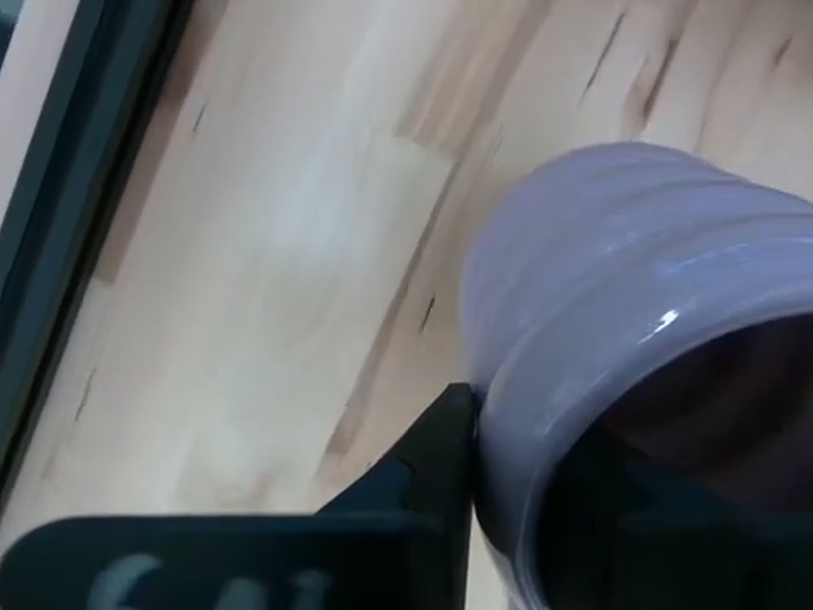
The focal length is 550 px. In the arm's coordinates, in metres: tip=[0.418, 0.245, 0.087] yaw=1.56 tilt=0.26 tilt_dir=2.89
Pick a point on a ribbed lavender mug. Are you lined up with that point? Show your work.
Ribbed lavender mug: pixel (708, 314)
Spot straight below the gripper: (492, 406)
Offset right in the image ≈ 0.022 m
Offset up in the image ≈ 0.021 m
Image right, in the arm's axes = (cos(yaw), sin(yaw)) = (cos(1.56), sin(1.56)) = (0.011, 1.000)
Image up, in the arm's axes = (-sin(yaw), cos(yaw)) = (-1.000, 0.011)
Move = offset right × image right + offset up × image up = 0.022 × (0.011, 1.000) + 0.021 × (-1.000, 0.011) = (-0.021, 0.022) m
Target = tip + move = (0.418, 0.245) + (-0.021, 0.022) = (0.397, 0.267) m
Distance to move = √((-0.021)² + 0.022²) = 0.030 m
Lined up (within 0.02 m)? 0.030 ≥ 0.02, so no
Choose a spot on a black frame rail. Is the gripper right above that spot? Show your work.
Black frame rail: pixel (124, 34)
Spot straight below the gripper: (492, 406)
Offset right in the image ≈ -0.094 m
Offset up in the image ≈ 0.091 m
Image right, in the arm's axes = (cos(yaw), sin(yaw)) = (cos(1.56), sin(1.56)) = (0.011, 1.000)
Image up, in the arm's axes = (-sin(yaw), cos(yaw)) = (-1.000, 0.011)
Move = offset right × image right + offset up × image up = -0.094 × (0.011, 1.000) + 0.091 × (-1.000, 0.011) = (-0.092, -0.093) m
Target = tip + move = (0.418, 0.245) + (-0.092, -0.093) = (0.326, 0.152) m
Distance to move = √((-0.092)² + (-0.093)²) = 0.131 m
Lined up (within 0.02 m)? 0.131 ≥ 0.02, so no
